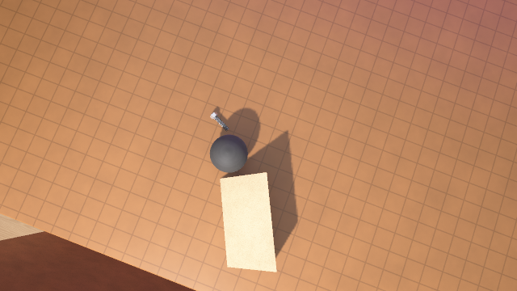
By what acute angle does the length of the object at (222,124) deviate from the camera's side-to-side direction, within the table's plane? roughly 46°
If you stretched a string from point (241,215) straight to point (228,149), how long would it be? roughly 11.7 centimeters
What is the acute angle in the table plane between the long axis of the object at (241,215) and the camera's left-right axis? roughly 84°
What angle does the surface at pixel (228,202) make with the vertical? roughly 48°
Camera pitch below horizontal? roughly 83°
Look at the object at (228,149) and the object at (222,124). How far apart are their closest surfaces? roughly 1.9 centimeters
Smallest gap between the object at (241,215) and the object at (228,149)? roughly 0.9 centimeters
